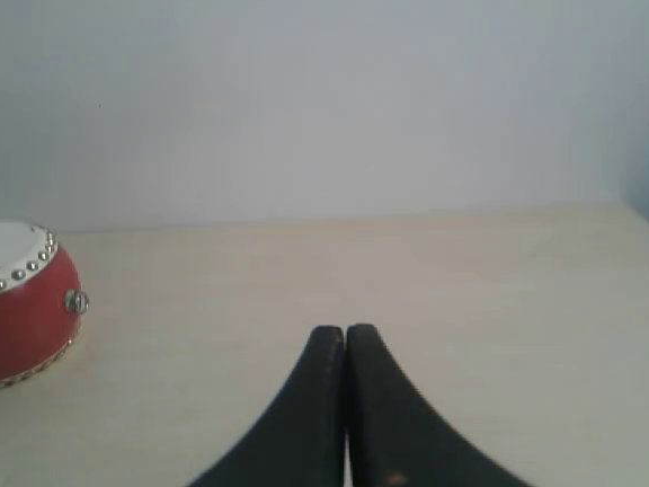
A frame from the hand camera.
the drum at x=23, y=308 further than 20cm from cam
(yes/no) yes
The surface at x=59, y=91 closer than 100cm to the lens? (yes/no) yes
Distance, the surface at x=416, y=470 to the surface at x=621, y=178? 69.9cm
The surface at x=480, y=171 vs the surface at x=150, y=384: how much deeper into the scene is the first? 18.8cm
Does the gap between the lens and the surface at x=621, y=178 exceed 130cm? (yes/no) no
